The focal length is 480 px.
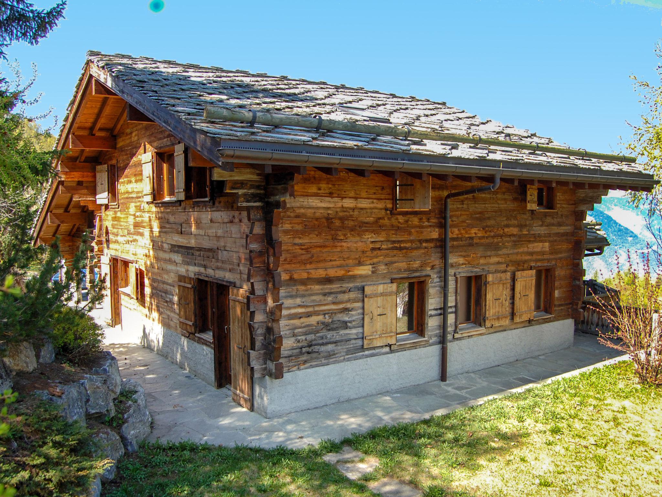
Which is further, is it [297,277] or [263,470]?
[297,277]

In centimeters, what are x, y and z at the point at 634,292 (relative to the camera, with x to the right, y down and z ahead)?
(633, 93, 995)

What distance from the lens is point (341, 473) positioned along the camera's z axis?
5.51 metres

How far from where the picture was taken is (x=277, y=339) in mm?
6910

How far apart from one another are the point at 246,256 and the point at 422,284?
334 cm

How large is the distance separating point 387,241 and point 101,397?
4.82m

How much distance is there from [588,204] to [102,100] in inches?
436

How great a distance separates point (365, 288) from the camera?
784cm

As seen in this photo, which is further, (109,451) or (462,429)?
(462,429)

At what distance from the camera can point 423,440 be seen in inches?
249

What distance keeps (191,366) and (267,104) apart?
518 cm

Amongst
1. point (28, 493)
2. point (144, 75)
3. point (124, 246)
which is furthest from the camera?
point (124, 246)

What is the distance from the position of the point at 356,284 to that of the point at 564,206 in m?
6.00

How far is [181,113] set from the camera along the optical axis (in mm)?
6270

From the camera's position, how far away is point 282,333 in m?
7.12

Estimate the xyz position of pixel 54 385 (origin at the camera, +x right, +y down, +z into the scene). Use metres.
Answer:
(-3.20, 1.59, 5.51)

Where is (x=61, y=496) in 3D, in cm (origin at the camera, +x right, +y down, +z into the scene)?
(-232, 214, 410)

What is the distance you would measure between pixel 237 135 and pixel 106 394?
3.64 metres

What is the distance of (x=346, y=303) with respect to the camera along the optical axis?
304 inches

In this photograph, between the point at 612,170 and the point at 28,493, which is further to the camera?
the point at 612,170

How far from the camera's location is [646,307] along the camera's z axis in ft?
30.8

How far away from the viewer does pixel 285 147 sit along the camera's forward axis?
5.85 m

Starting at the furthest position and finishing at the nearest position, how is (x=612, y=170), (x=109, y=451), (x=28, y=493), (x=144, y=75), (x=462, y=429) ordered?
(x=612, y=170)
(x=144, y=75)
(x=462, y=429)
(x=109, y=451)
(x=28, y=493)
